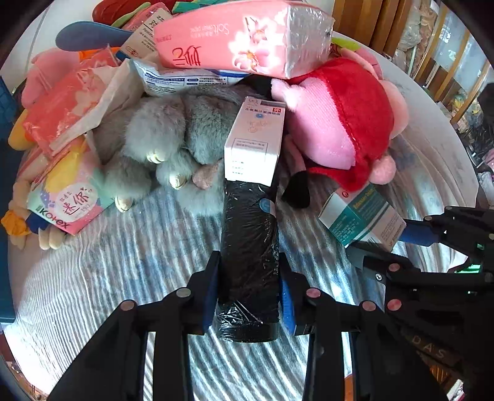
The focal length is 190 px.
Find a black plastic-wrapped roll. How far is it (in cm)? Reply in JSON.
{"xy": [247, 316], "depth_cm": 9.3}
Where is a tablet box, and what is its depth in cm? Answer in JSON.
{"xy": [249, 149], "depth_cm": 11.2}
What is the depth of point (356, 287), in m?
0.132
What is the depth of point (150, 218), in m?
0.166
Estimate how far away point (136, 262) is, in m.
0.148
